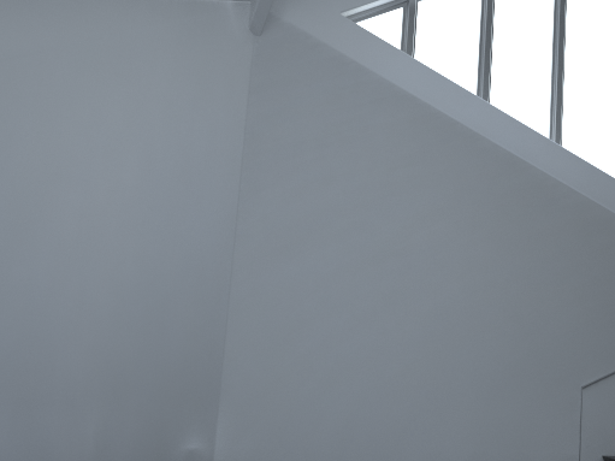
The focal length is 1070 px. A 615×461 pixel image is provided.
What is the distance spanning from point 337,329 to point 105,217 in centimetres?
384

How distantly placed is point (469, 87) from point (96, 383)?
7.30m

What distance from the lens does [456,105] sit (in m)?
15.0

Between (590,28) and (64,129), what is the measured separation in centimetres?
917

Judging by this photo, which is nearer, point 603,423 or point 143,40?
point 143,40

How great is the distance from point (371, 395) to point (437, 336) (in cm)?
124

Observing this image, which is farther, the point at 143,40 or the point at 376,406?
the point at 376,406

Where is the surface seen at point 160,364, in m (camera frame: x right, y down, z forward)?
(-1.66, 1.51, 12.51)

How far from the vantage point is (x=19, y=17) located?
10619 mm

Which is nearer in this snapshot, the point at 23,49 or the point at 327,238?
the point at 23,49

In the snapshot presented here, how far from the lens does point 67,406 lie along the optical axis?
1120 centimetres

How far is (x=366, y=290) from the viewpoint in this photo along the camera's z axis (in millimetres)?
14300

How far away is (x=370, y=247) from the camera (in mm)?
14371

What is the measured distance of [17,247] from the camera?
415 inches

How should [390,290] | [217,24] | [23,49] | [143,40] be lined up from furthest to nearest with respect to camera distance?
[390,290]
[217,24]
[143,40]
[23,49]

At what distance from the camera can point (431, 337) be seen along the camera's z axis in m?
14.5

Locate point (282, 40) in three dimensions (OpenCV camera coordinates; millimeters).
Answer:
(-338, -2548, 14254)

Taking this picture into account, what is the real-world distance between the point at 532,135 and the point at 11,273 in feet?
26.2

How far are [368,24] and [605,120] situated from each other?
4202 millimetres

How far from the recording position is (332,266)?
14176mm

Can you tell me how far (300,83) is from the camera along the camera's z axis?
46.8 ft

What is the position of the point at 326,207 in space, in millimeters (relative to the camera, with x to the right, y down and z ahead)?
(261, -307, 14228)

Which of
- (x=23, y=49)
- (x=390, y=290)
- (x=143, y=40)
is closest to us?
(x=23, y=49)
